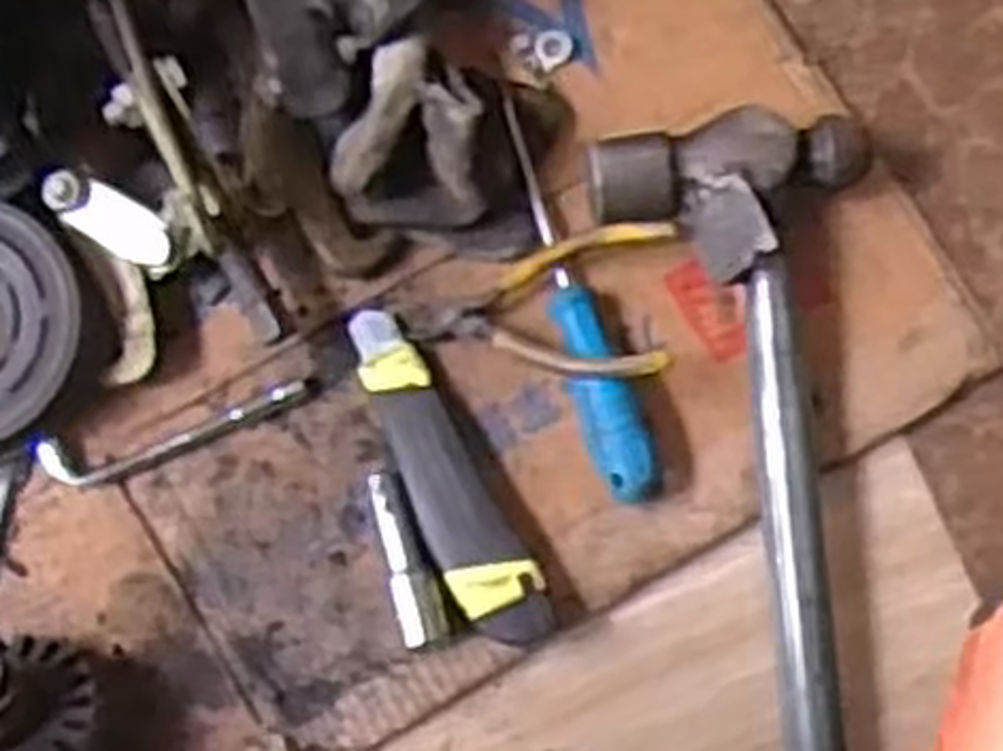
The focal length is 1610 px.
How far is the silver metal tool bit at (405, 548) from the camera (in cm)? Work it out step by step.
Opposite edges: (376, 466), (432, 650)
Real size parallel to the image plane ~ 8.2 cm
Apparent size = sqrt((432 - 376)**2 + (650 - 466)**2) = 192 px
Depth = focal length * real size / apparent size = 1610 * 8.2 / 192 = 68.8 cm
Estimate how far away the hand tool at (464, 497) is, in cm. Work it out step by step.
Opposite edges: (360, 310), (528, 647)
Real size parallel to the image plane ~ 16.2 cm
Apparent size = sqrt((528 - 360)**2 + (647 - 310)**2) = 377 px
Depth = focal length * real size / apparent size = 1610 * 16.2 / 377 = 69.2 cm
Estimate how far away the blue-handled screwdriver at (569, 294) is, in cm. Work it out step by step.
Opposite edges: (504, 93), (642, 506)
Real size parallel to the image plane ~ 18.8 cm
Apparent size = sqrt((642 - 504)**2 + (506 - 93)**2) = 435 px
Depth = focal length * real size / apparent size = 1610 * 18.8 / 435 = 69.6 cm
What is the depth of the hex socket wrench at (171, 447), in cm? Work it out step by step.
Opposite edges: (34, 465), (314, 398)
Real size parallel to the image plane ~ 12.5 cm
Apparent size = sqrt((314 - 34)**2 + (465 - 398)**2) = 288 px
Depth = focal length * real size / apparent size = 1610 * 12.5 / 288 = 69.9 cm
